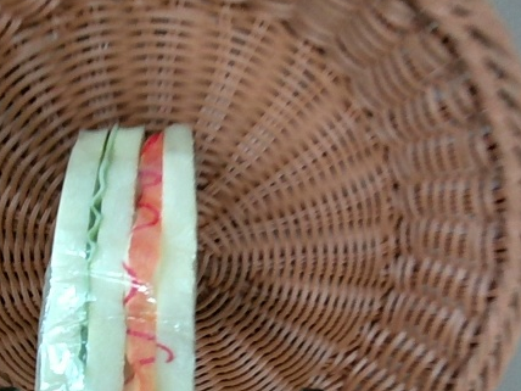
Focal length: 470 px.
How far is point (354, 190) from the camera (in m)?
0.21
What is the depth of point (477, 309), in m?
0.19
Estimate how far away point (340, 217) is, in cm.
21.6
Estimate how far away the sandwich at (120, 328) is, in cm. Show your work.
True size: about 5.1 cm
Opposite edges: (40, 327), (194, 329)
Size in the image = sqrt((194 - 40)^2 + (329 - 327)^2) = 154 px
Depth = focal length * true size / size in the image = 470 * 5.1 / 154 = 15.6 cm
